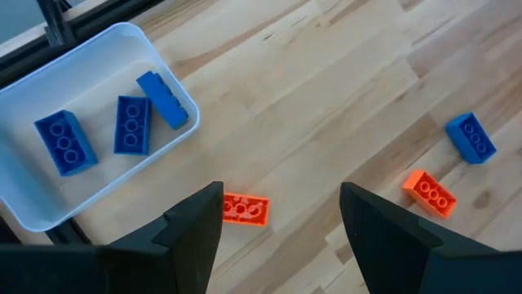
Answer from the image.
Operator: Laying a cloth over one half of the frame, right or left, which half leaves the blue block near [59, 127] covered?
Robot: left
Operator: Switching this landscape shot to portrait by rotating it 90 degrees to the left, is the red-orange block near [421, 187] below or above the blue brick near [133, 115]?
Robot: above
Operator: Hit the blue brick near [133, 115] from its right side, as seen in the image: would it move toward the picture's middle?
Robot: no
Operator: Is a small leftward camera yaw a good way to centre the red-orange block near [421, 187]?
Robot: no
